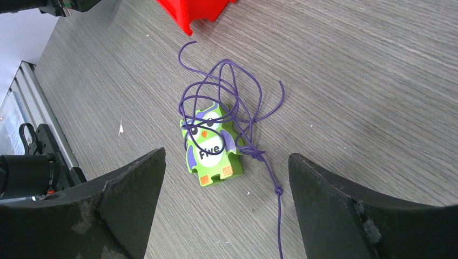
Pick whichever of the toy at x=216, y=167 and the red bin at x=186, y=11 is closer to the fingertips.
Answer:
The toy is the nearer one.
